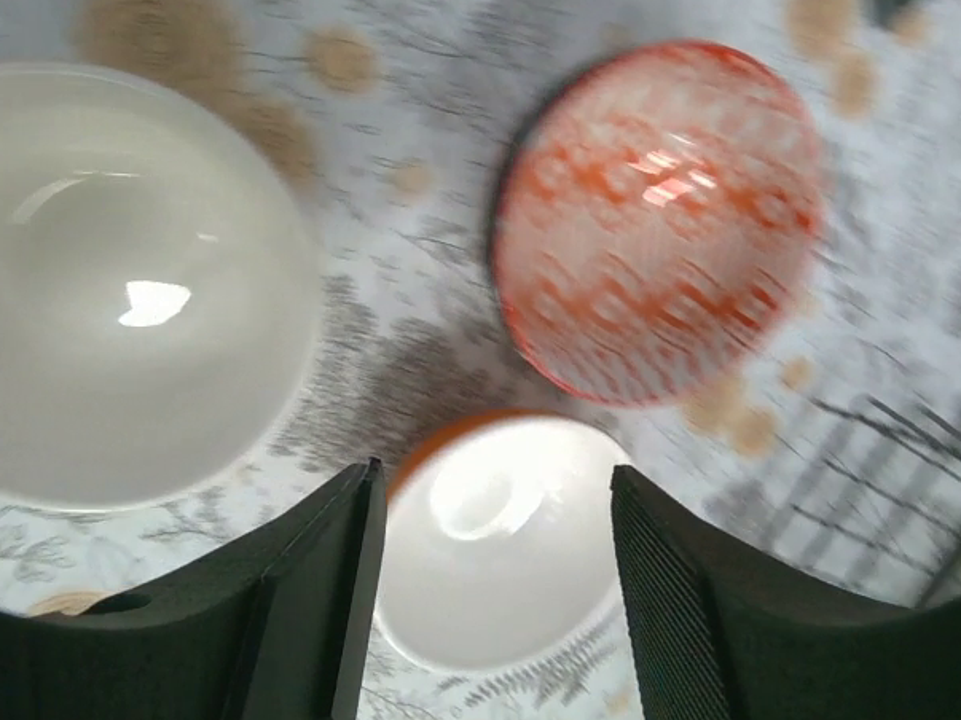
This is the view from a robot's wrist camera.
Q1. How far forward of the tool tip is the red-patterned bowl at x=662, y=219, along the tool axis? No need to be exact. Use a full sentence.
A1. Along where the gripper points, the separation between its tips and the red-patterned bowl at x=662, y=219 is 14 cm.

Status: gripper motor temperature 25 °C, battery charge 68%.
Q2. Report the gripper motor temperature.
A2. 25 °C

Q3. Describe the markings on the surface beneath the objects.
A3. It is pale with grey leaf-like prints and scattered tan spots.

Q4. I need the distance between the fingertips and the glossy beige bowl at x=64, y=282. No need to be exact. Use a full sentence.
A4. Right now, the glossy beige bowl at x=64, y=282 is 17 cm from the gripper tips.

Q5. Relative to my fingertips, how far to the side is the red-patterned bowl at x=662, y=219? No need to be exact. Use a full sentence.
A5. The side-to-side move that centers the gripper on the red-patterned bowl at x=662, y=219 is 6 cm to the right.

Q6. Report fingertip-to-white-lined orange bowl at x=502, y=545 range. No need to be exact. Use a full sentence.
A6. Distance from the claw tips to the white-lined orange bowl at x=502, y=545 is estimated at 17 cm.

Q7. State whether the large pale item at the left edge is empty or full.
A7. It is empty.

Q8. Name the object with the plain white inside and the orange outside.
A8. A bowl

